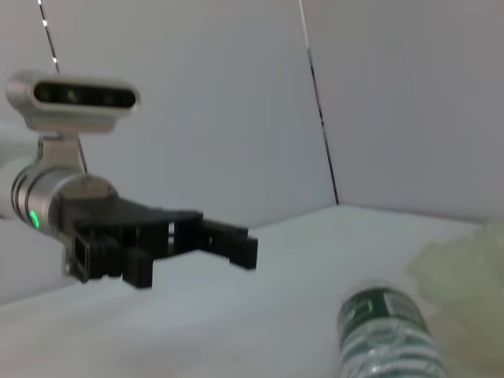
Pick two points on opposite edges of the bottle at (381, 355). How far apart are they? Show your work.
Actual size ≈ 5.5 cm
Opposite edges: (340, 355), (439, 355)
Apparent size = 439 - 340 = 99 px
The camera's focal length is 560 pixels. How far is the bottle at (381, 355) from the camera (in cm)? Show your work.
Distance = focal length · actual size / apparent size = 560 · 5.5 / 99 = 31.1 cm
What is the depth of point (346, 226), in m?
0.826
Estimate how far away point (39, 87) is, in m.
0.387
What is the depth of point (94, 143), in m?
0.829
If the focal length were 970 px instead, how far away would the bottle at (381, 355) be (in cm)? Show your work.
Distance = focal length · actual size / apparent size = 970 · 5.5 / 99 = 53.9 cm
